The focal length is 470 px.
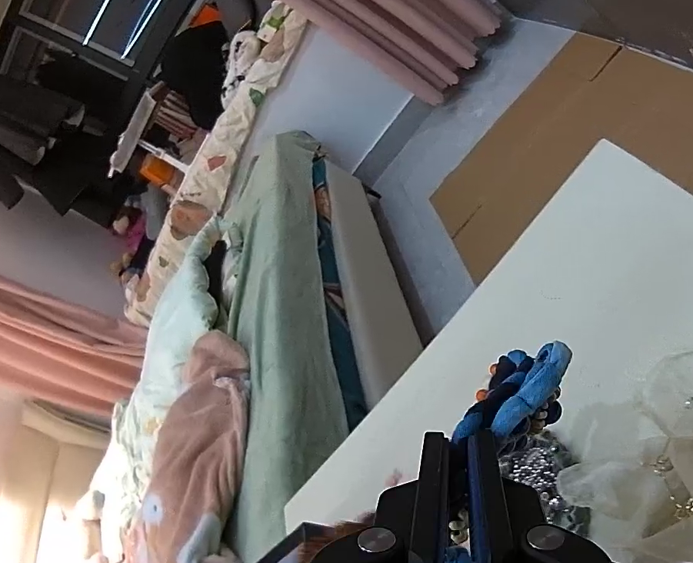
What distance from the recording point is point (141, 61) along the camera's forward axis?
7.536ft

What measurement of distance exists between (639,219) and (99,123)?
2.887 meters

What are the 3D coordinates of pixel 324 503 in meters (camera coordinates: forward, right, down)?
(0.388, -0.026, 0.193)

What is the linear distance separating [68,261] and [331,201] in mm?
1704

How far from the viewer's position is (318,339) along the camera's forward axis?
0.765 m

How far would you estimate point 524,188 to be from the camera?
3.420 ft

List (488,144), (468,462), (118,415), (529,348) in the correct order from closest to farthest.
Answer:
(468,462), (529,348), (488,144), (118,415)

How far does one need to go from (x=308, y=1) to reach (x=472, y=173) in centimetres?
76.0

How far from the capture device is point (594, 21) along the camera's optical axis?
3.080 ft

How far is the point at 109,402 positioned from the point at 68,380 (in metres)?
0.261

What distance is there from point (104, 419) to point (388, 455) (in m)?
2.495

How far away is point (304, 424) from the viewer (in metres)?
0.590

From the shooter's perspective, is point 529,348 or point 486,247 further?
point 486,247

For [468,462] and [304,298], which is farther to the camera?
[304,298]

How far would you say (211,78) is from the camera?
1845 mm

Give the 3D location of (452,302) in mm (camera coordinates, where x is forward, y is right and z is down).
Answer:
(1109, 252, 50)

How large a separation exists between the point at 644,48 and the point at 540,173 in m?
0.403

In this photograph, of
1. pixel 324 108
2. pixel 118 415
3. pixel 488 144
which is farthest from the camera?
pixel 324 108

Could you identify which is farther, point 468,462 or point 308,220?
point 308,220

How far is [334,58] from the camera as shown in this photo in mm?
1580

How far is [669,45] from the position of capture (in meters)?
0.713

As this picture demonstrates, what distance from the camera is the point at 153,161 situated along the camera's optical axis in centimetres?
181.8

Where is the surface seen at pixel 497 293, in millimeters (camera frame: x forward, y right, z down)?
(303, 99, 7)
